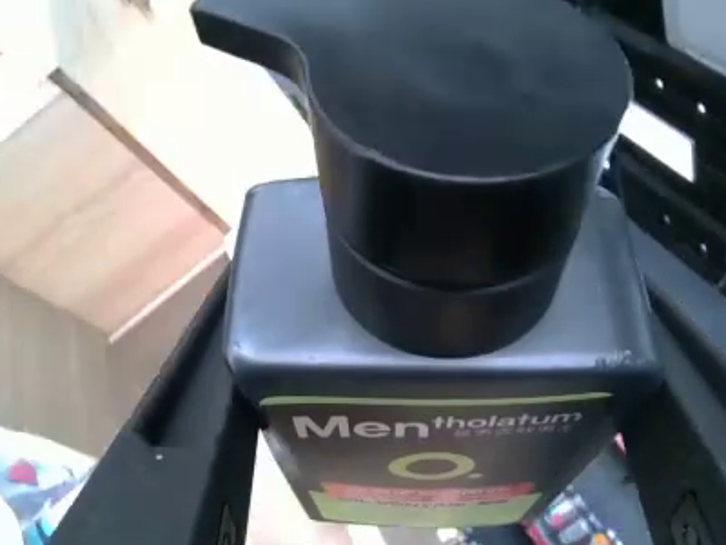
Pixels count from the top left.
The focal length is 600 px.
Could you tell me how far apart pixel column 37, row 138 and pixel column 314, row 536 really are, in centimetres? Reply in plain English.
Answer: Straight-line distance, pixel column 37, row 138 to pixel column 314, row 536: 56.0 cm.
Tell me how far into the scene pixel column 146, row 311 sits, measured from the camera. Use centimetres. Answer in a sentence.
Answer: From where the picture was taken, pixel column 146, row 311 is about 86.4 cm away.
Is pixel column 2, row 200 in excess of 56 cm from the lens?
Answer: Yes
